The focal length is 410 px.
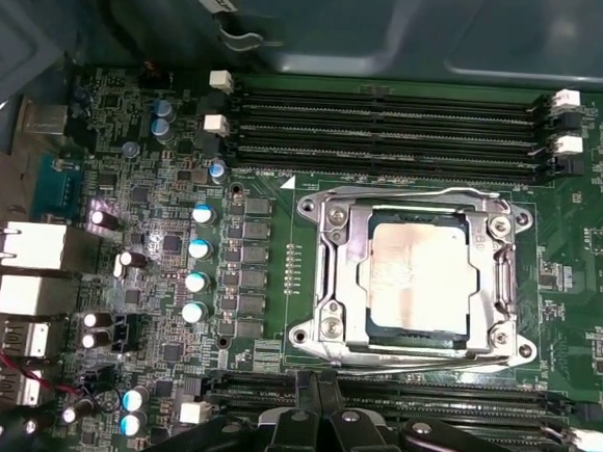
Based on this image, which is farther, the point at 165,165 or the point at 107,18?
the point at 165,165

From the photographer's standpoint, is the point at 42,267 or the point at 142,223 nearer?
the point at 42,267

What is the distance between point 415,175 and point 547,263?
0.069 m

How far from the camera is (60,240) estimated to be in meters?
0.150

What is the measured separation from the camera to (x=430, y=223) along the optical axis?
0.178m

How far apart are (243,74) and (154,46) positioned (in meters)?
0.041

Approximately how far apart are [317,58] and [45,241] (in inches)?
5.40

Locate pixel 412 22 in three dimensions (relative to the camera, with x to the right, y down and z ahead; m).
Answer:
(0.043, -0.079, 0.160)

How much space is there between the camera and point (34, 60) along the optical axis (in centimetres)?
13.6

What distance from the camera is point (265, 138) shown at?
18.5 centimetres

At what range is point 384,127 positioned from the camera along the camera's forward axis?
186 mm

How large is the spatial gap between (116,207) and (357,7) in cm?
13.0

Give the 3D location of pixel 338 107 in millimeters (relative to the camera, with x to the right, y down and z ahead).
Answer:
(17, -54, 190)

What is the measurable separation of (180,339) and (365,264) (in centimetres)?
8.4

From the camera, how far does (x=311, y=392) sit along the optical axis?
0.444 ft

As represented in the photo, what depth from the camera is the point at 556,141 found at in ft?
0.573

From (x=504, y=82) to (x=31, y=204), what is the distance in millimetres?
216

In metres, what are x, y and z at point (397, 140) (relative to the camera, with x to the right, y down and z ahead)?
(0.043, -0.038, 0.186)

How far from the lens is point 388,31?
16.7 centimetres

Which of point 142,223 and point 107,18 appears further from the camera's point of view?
point 142,223

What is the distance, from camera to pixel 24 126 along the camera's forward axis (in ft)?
0.528
